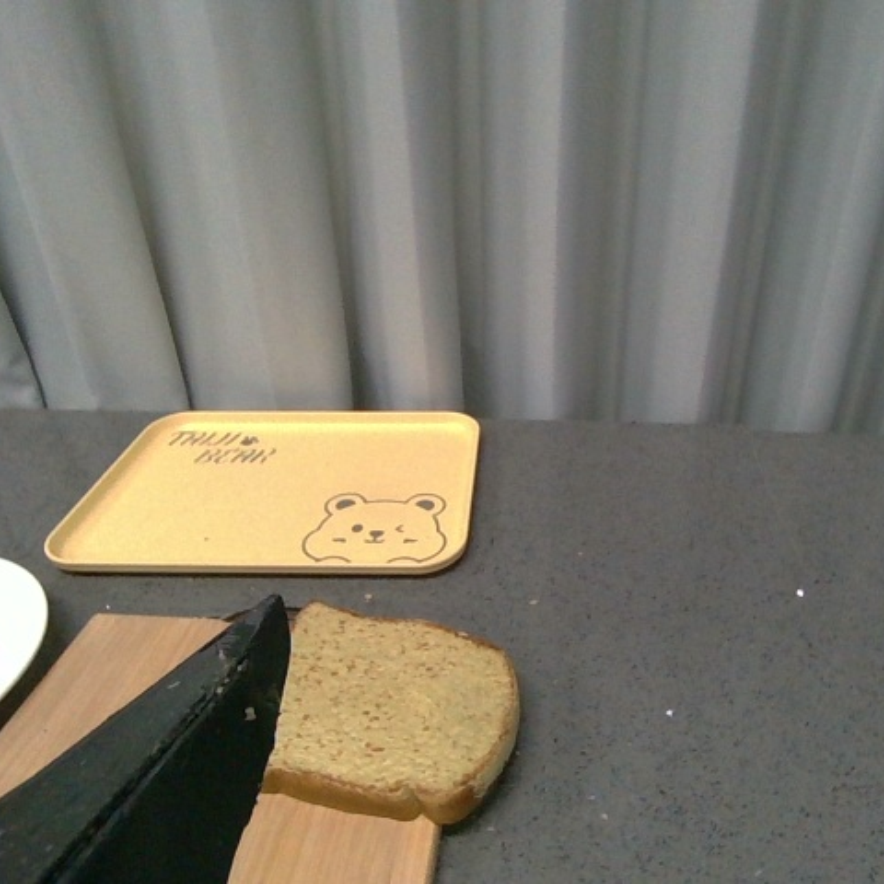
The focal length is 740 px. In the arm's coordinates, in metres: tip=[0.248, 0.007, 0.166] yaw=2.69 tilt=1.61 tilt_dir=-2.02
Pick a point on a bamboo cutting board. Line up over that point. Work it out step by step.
Bamboo cutting board: at (295, 842)
Going straight down, the gripper lands: below the picture
Offset right in the picture: about -0.118 m
Offset up in the picture: about 0.136 m
Picture right, in the arm's axes = (cos(yaw), sin(yaw)) = (cos(2.69), sin(2.69)) = (-0.900, 0.436)
Picture up, in the arm's axes = (-sin(yaw), cos(yaw)) = (-0.436, -0.900)
Move = offset right * picture right + offset up * picture up = -0.118 * (-0.900, 0.436) + 0.136 * (-0.436, -0.900) = (0.047, -0.174) m
Goal = tip + move = (0.248, 0.007) + (0.047, -0.174) = (0.295, -0.167) m
Length of the move = sqrt(0.047^2 + (-0.174)^2) = 0.180 m
Lined up before the move (within 0.02 m)? 0.180 >= 0.02, so no
